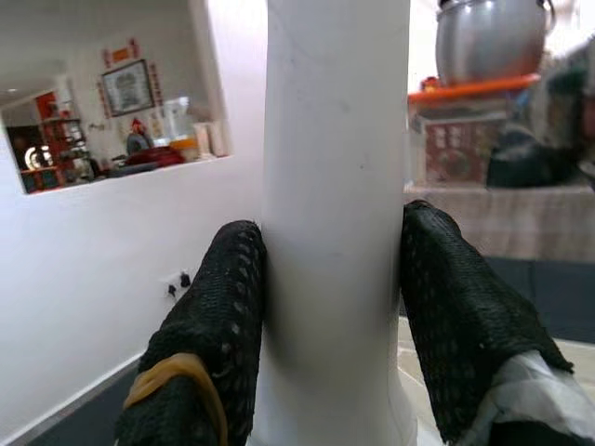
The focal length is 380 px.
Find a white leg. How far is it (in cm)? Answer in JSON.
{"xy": [335, 185], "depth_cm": 7.7}
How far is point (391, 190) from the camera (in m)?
0.081
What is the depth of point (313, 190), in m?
0.078
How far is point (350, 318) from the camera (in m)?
0.082
